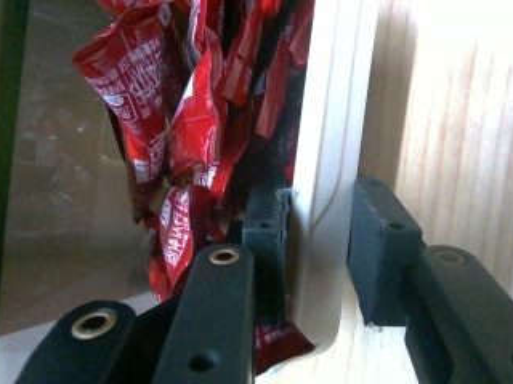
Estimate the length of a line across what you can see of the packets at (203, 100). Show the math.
Actual size ≈ 3.1 cm
Opposite edges: (189, 174), (212, 59)
Size in pixels = √((212 − 189)² + (174 − 59)²) = 117 px
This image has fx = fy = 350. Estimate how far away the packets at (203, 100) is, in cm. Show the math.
Distance from the camera = focal length × actual size ÷ size in pixels = 350 × 3.1 ÷ 117 = 9.3 cm
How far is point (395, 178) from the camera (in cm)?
14.1
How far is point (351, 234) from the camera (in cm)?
9.5
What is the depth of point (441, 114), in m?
0.127
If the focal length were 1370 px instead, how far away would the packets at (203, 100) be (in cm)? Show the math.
Distance from the camera = focal length × actual size ÷ size in pixels = 1370 × 3.1 ÷ 117 = 36.3 cm
